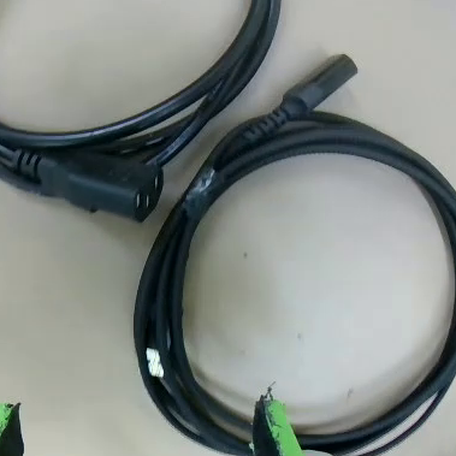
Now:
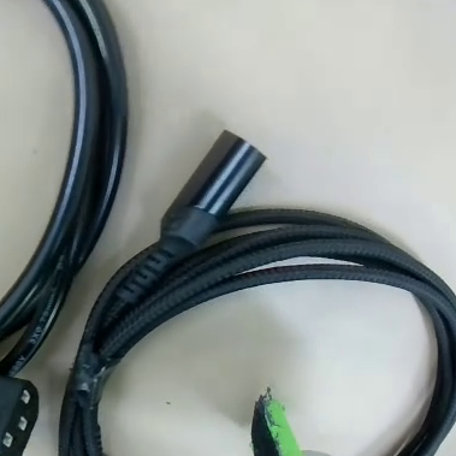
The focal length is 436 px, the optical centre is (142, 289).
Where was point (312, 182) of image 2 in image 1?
[382, 112]
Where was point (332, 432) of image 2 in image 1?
[365, 337]
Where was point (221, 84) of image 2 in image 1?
[336, 32]
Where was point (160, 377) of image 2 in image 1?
[247, 224]
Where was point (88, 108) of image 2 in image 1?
[257, 11]
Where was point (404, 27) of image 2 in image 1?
[455, 39]
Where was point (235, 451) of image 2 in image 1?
[284, 326]
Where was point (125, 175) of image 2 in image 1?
[265, 64]
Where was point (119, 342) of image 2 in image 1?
[236, 165]
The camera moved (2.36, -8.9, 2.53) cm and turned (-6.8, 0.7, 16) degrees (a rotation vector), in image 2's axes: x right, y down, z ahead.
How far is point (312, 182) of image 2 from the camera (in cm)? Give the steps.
Match in image 1: (382, 112)
Lens distortion: too large to triangulate
Estimated depth ~ 12.4 cm
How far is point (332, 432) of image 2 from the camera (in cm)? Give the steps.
Match in image 1: (365, 337)
Lens distortion: too large to triangulate
Estimated depth ~ 16.3 cm
